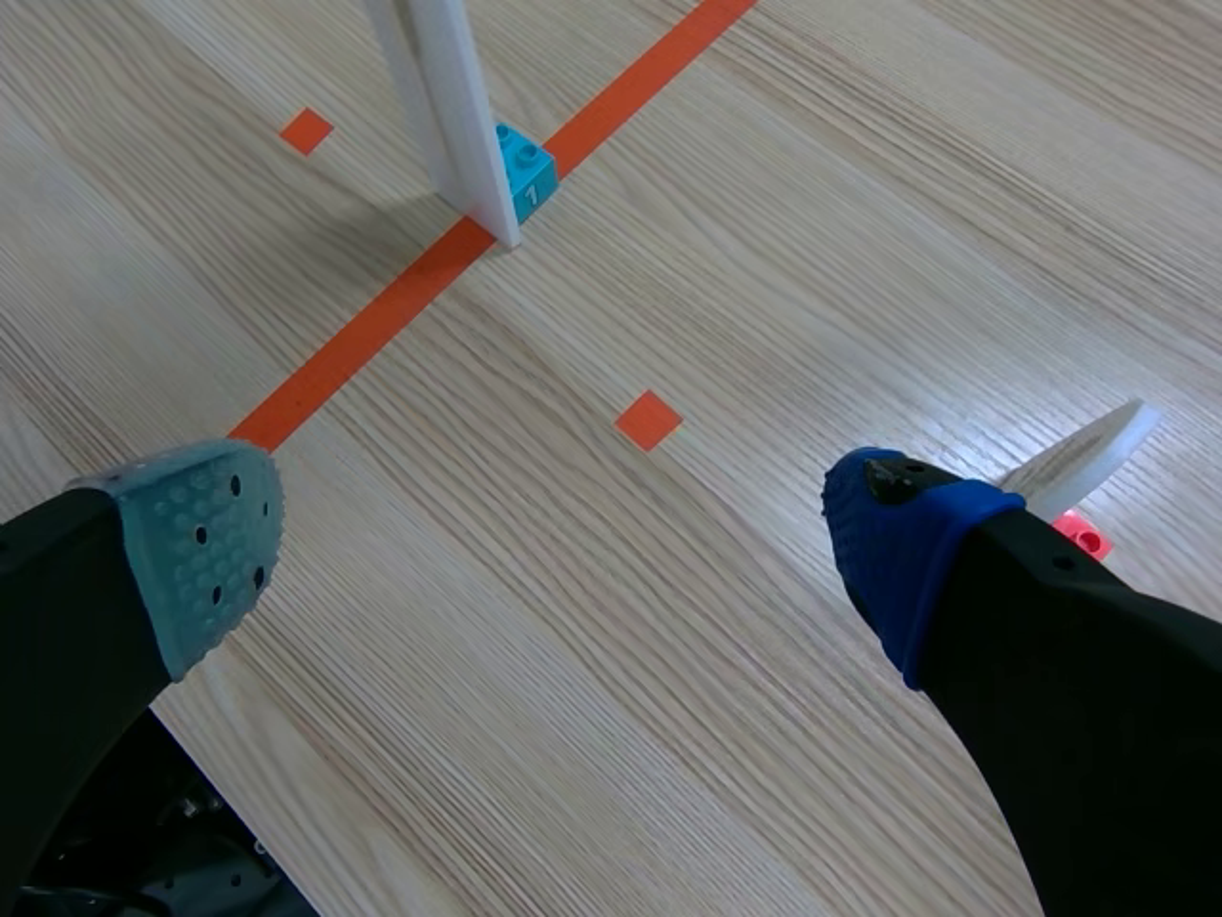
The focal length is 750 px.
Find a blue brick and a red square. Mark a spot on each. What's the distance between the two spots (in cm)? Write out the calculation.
Blue brick: at (527, 163), depth ~ 31.8 cm
Red square: at (646, 421), depth ~ 30.0 cm
Offset in the image plane ~ 12.2 cm
Depth offset = 31.8 - 30.0 = 1.8 cm
Total distance = sqrt(offset in the image plane**2 + depth offset**2) = sqrt(12.2**2 + 1.8**2) = 12.3 cm
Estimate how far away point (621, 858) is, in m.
0.255
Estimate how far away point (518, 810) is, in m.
0.261
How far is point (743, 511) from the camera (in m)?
0.287
